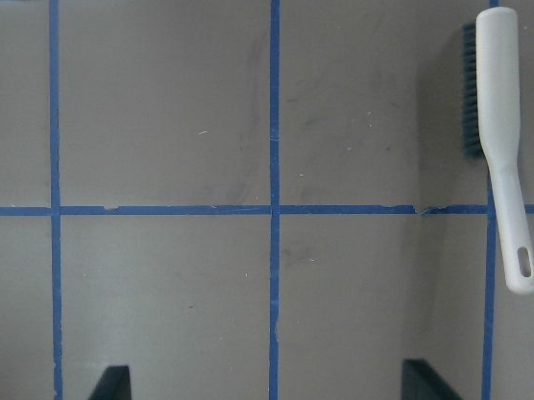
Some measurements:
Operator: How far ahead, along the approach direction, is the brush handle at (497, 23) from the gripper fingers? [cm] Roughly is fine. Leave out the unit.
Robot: 29
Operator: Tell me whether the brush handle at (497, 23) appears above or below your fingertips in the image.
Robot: above
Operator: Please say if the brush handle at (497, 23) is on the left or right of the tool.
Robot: right
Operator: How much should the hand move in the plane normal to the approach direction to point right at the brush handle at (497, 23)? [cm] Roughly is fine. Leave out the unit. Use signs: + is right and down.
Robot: [24, -21]
